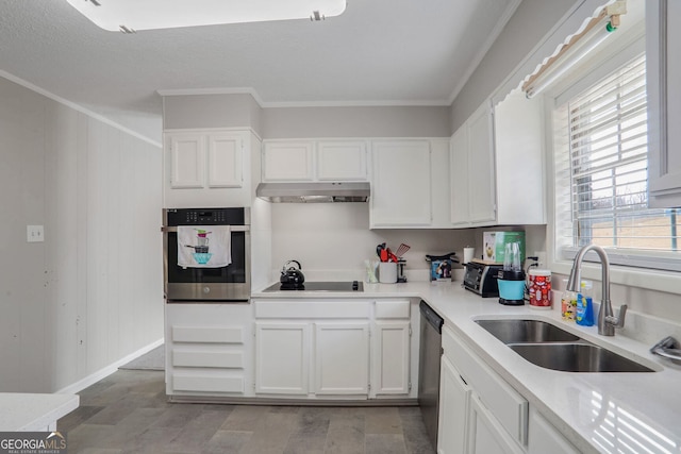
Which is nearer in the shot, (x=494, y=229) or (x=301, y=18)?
(x=301, y=18)

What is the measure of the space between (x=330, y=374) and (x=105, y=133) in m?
3.06

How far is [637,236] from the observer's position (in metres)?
1.45

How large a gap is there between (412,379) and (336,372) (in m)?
0.57

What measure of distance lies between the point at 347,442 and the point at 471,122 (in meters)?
2.29

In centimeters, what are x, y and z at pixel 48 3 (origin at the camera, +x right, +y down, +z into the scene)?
(-146, -112, 168)

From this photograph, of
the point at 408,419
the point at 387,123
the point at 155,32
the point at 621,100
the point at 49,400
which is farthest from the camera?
the point at 387,123

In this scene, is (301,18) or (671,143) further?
(301,18)

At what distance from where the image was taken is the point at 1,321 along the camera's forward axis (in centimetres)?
228

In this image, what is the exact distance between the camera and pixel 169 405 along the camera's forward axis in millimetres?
2594

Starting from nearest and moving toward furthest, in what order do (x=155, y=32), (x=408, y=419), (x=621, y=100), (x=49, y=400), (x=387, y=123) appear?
(x=49, y=400) → (x=621, y=100) → (x=155, y=32) → (x=408, y=419) → (x=387, y=123)

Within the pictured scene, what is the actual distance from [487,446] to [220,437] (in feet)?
5.62

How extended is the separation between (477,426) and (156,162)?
161 inches

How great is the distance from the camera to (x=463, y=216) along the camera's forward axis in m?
2.59

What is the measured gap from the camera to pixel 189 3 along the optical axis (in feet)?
5.12

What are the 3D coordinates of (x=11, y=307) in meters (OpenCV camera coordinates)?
(-2.30, 0.57, 2.35)

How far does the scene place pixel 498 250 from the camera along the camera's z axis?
2295mm

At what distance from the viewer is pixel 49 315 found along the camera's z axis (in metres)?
2.62

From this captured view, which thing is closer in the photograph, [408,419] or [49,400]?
[49,400]

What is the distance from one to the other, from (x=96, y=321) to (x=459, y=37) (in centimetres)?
373

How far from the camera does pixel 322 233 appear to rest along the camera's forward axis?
318 cm

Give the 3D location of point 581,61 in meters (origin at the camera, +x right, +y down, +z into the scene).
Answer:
(1.22, -0.84, 1.69)

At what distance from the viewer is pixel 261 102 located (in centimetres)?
295
